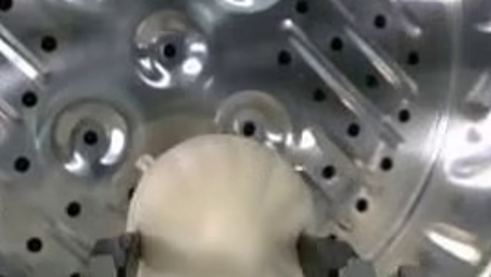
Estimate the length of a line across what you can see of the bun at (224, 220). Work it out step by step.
True size ≈ 7.3 cm
Opposite edges: (129, 220), (312, 220)
Size in the image = 312 - 129 = 183 px
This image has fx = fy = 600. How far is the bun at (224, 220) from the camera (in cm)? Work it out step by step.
Distance from the camera = focal length · true size / size in the image = 600 · 7.3 / 183 = 23.9 cm
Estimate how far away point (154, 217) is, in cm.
23.3
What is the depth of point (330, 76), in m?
0.28
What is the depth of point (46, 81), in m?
0.26
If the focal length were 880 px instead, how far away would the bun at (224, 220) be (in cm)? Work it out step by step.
Distance from the camera = focal length · true size / size in the image = 880 · 7.3 / 183 = 35.1 cm
